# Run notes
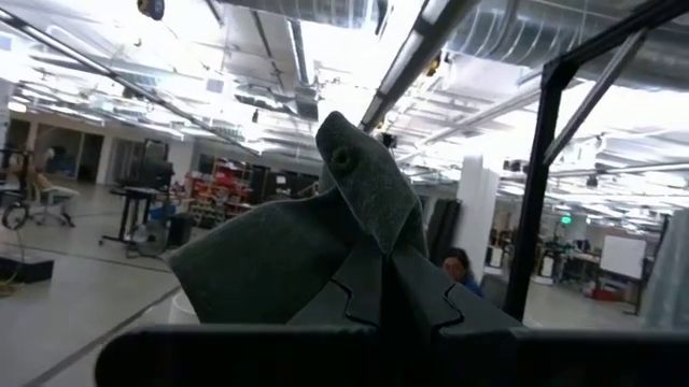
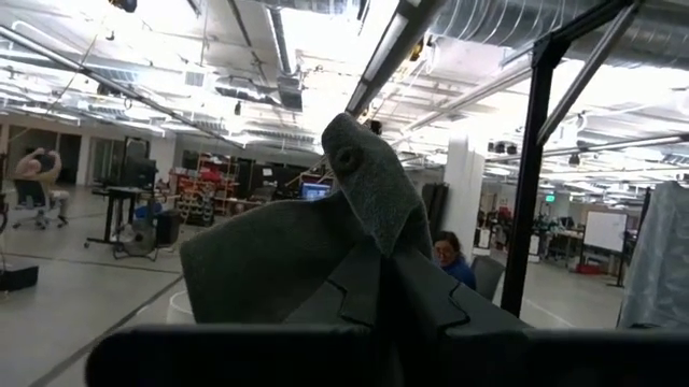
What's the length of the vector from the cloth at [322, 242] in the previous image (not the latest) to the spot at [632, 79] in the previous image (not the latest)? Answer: They're about 2.96 meters apart.
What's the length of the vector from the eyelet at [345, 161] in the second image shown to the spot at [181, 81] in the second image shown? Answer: Looks like 5.51 meters.
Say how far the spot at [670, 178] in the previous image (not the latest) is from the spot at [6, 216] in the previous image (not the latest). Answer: Around 8.57 meters.
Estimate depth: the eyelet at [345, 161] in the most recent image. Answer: 0.12 meters.
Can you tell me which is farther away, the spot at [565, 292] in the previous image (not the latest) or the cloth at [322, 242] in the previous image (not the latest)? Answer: The spot at [565, 292] in the previous image (not the latest) is deeper.
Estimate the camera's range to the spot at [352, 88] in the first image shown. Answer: Estimated at 4.20 meters.
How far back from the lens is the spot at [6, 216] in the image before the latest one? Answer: Maybe 4.29 meters.
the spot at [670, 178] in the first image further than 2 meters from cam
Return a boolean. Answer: True
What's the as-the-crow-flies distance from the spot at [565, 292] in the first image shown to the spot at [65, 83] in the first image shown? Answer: The distance is about 8.26 meters.
